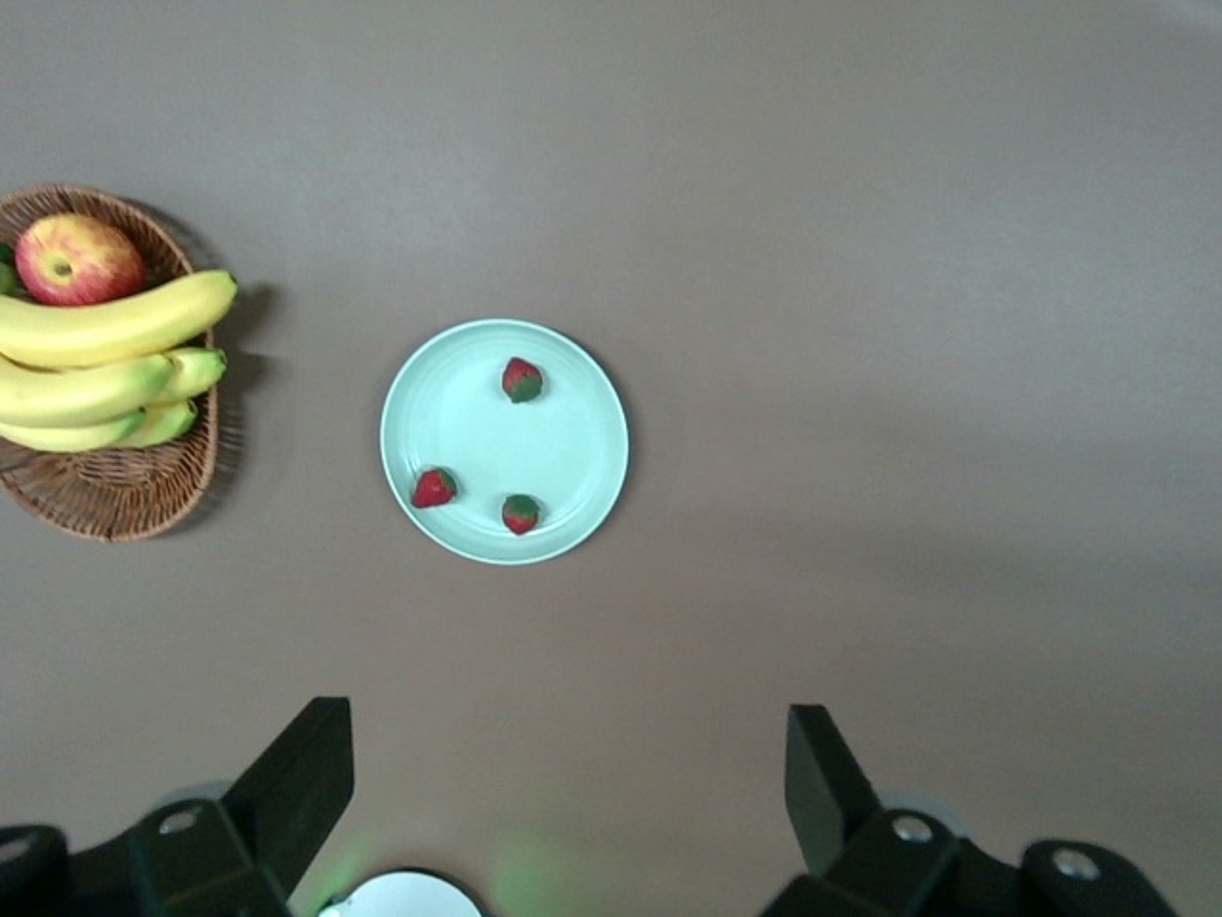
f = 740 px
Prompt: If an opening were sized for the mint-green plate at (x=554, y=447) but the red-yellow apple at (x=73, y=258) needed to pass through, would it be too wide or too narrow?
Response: too wide

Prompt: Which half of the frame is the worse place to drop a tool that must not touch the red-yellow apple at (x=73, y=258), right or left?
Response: left

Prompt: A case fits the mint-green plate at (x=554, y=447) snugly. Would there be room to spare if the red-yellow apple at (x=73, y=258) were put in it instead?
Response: yes

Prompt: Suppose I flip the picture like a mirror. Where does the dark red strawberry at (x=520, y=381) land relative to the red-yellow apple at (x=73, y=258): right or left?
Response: left

